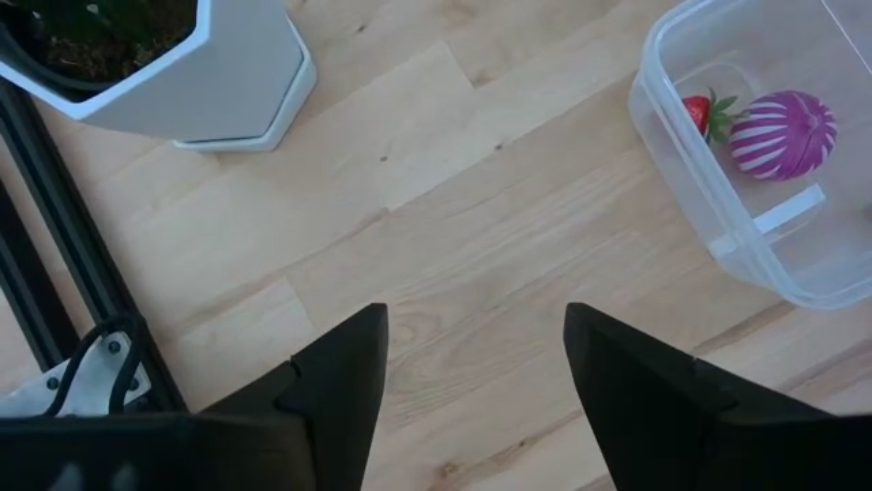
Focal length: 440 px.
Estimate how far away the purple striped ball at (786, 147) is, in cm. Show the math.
Physical size: about 5.2 cm
Opposite edges: (769, 96), (796, 176)
Size in pixels = sqrt((796 - 769)^2 + (176 - 96)^2) = 84 px
Depth = focal length * physical size / size in pixels = 440 * 5.2 / 84 = 27.2 cm
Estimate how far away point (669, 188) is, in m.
0.304
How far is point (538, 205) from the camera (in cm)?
31.5
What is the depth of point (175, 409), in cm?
32.9
